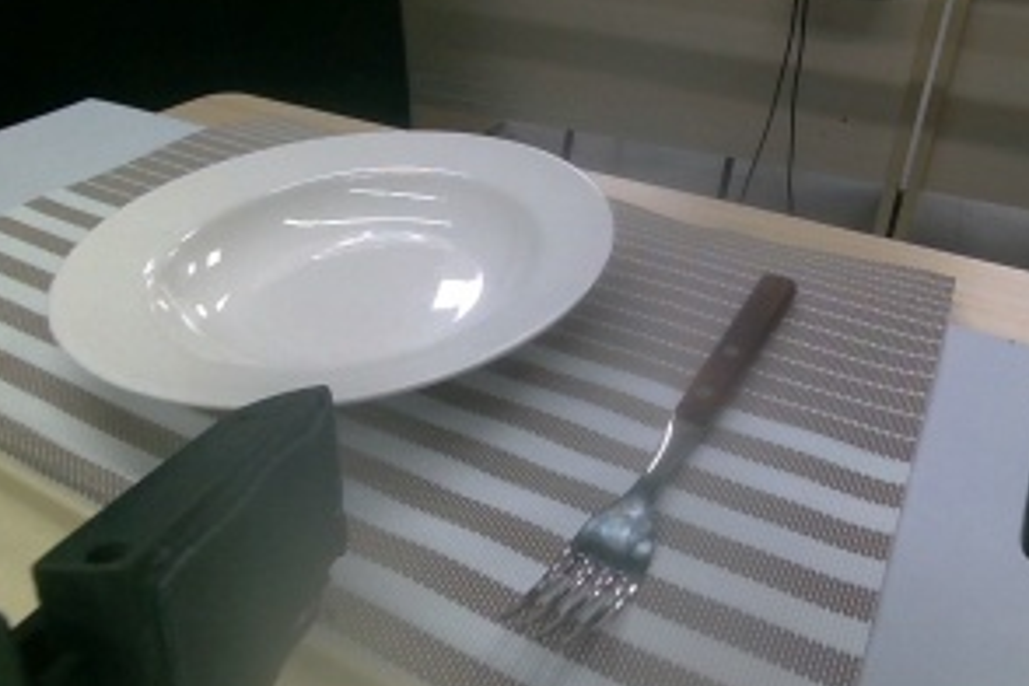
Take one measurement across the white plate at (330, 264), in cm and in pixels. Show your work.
Actual size ~ 20.2 cm
Edges: (52, 294), (609, 243)
Size in pixels = sqrt((609 - 52)**2 + (294 - 243)**2) = 559 px
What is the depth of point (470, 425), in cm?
26.6
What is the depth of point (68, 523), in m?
0.221
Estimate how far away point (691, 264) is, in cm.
35.4
